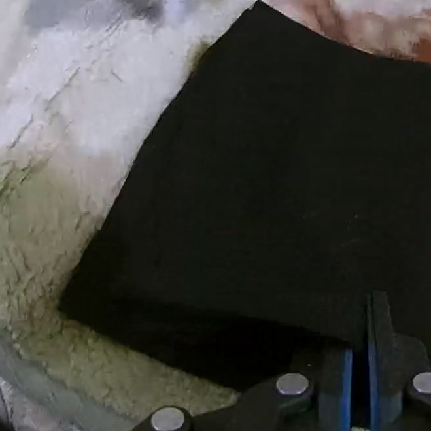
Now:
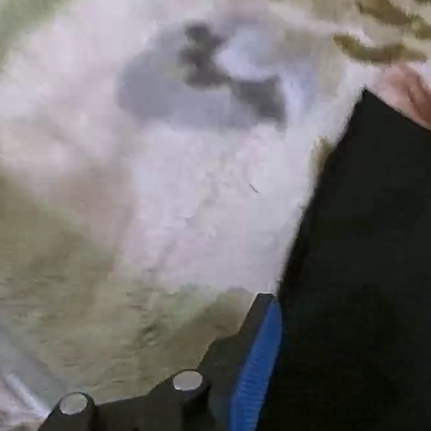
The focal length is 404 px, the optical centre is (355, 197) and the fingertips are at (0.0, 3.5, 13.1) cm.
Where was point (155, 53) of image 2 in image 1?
out of view
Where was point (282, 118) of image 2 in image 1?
[157, 16]
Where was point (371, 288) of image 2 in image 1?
[238, 180]
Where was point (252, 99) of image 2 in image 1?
[132, 0]
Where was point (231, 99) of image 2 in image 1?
[113, 2]
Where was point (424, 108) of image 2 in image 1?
[332, 28]
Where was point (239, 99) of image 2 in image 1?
[119, 1]
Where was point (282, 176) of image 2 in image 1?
[149, 66]
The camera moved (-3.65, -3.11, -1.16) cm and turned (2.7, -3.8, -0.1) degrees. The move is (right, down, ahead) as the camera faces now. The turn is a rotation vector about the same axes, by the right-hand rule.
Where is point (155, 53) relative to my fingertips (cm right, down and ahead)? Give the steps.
In image 1: out of view, so can't triangulate
Depth: about 14.8 cm
Right of the camera: about -8.5 cm
Down from the camera: about -6.1 cm
From the fingertips = (right, down, depth) - fingertips = (-8.5, -6.1, 14.8) - (0.0, 3.5, 13.1) = (-8.5, -9.6, 1.7) cm
Would the fingertips close on that exact spot? no
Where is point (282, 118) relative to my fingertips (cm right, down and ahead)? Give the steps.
In image 1: (157, 16)
Lens distortion: too large to triangulate
Depth: about 14.2 cm
Right of the camera = (x - centre x) * depth / focal length = (282 - 355) * 14.2 / 404 = -2.6 cm
Down from the camera = (y - centre y) * depth / focal length = (118 - 197) * 14.2 / 404 = -2.8 cm
From the fingertips = (right, down, depth) - fingertips = (-2.6, -2.8, 14.2) - (0.0, 3.5, 13.1) = (-2.6, -6.3, 1.1) cm
Would the fingertips close on that exact spot? no
